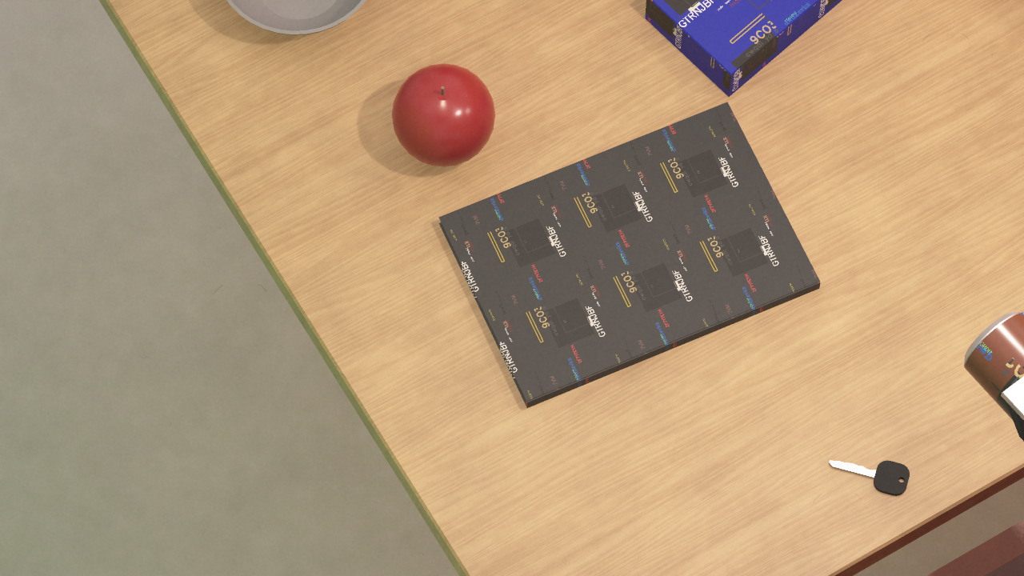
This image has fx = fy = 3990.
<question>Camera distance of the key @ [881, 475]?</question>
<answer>2.86 meters</answer>
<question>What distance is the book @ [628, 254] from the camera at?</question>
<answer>2.92 meters</answer>
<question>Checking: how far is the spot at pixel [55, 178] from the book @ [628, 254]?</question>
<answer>0.89 meters</answer>
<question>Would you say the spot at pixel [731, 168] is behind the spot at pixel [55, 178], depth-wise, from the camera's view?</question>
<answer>No</answer>
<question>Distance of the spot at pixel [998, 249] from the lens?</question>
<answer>2.93 meters</answer>
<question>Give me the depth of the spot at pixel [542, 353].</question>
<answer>2.89 meters</answer>
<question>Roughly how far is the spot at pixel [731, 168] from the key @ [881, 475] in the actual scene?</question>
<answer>0.26 meters</answer>
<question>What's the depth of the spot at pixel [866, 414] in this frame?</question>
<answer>2.88 meters</answer>
